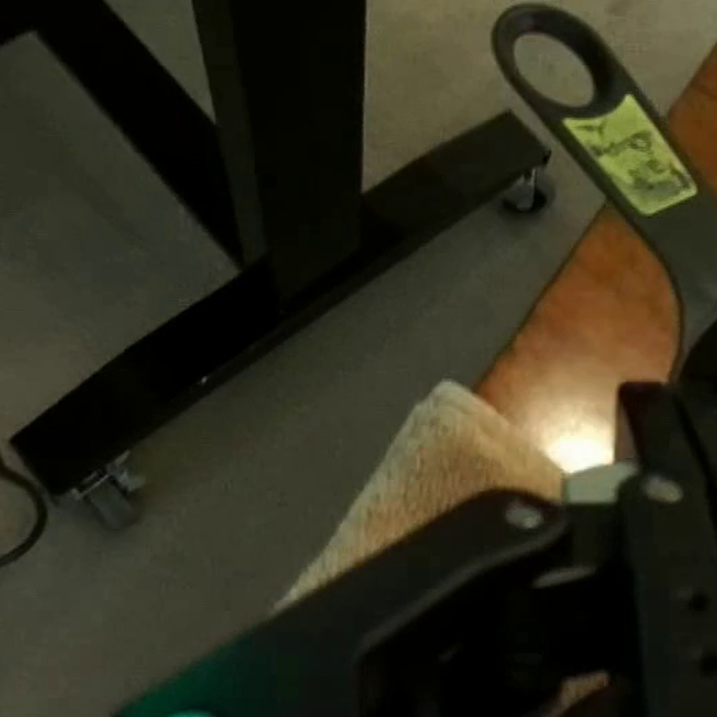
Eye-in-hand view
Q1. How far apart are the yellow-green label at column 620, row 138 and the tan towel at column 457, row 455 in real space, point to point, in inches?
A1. approx. 4.7 in

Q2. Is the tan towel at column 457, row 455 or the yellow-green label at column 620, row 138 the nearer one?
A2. the yellow-green label

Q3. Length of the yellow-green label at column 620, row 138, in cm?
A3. approx. 2.1 cm

